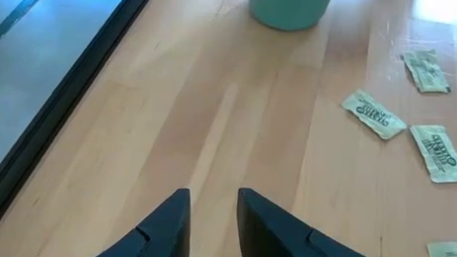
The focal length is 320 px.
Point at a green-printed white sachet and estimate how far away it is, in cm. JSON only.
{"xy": [447, 170], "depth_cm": 29.1}
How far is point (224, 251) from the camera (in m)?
0.26
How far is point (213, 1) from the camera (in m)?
0.44
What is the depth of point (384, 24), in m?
0.40
